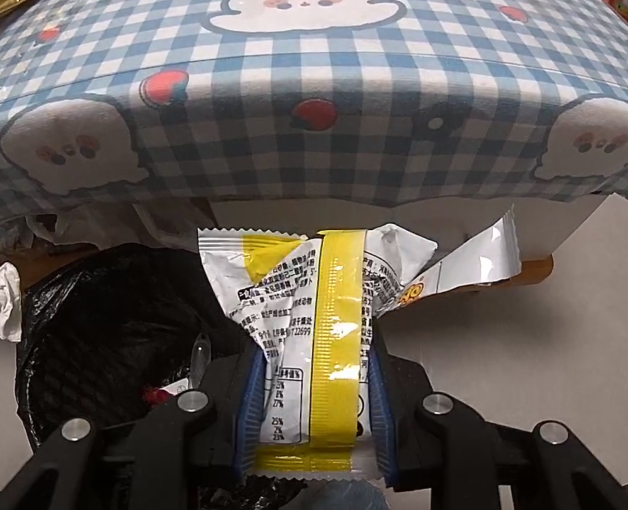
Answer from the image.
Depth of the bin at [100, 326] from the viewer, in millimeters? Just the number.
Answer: 385
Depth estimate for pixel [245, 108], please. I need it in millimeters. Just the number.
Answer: 183
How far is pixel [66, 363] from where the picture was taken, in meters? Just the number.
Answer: 0.349
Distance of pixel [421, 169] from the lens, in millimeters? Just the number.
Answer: 228
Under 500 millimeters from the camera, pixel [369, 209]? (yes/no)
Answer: yes
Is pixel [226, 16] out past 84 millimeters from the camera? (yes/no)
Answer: yes
